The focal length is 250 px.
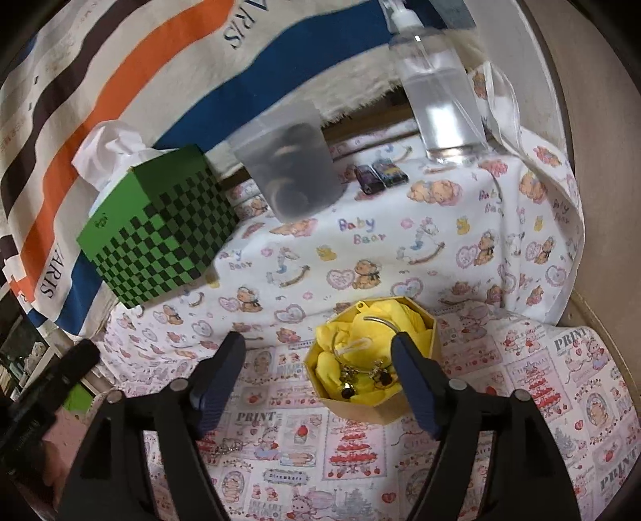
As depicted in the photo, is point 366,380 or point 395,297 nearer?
point 366,380

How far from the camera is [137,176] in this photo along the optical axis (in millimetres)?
167

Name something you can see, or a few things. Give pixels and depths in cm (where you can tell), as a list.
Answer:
- clear spray bottle [436,88]
- green checkered tissue box [160,237]: 20.2 cm
- silver bangle [384,320]
- small octagonal cardboard box [360,408]: 16.3 cm
- cloudy plastic cup [292,176]: 20.9 cm

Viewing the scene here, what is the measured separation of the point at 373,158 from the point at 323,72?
0.393 feet

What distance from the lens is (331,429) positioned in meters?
0.19

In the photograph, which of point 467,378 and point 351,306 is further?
point 351,306

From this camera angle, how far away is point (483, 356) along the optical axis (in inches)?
7.19

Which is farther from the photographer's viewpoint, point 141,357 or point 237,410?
point 141,357

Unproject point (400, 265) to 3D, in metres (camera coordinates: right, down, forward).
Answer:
(0.078, -0.004, 0.225)

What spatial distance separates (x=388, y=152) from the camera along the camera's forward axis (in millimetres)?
263

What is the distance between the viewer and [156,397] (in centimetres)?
6.6

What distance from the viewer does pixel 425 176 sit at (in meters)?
0.19

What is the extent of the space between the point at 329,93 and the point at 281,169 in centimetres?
10.2

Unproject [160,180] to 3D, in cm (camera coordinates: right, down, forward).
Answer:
(-15.8, -9.0, 19.7)

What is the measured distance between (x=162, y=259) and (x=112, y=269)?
10.1 centimetres

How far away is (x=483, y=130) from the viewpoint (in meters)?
0.17

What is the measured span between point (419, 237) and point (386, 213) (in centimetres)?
3.7

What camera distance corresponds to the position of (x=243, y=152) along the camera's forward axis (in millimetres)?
198
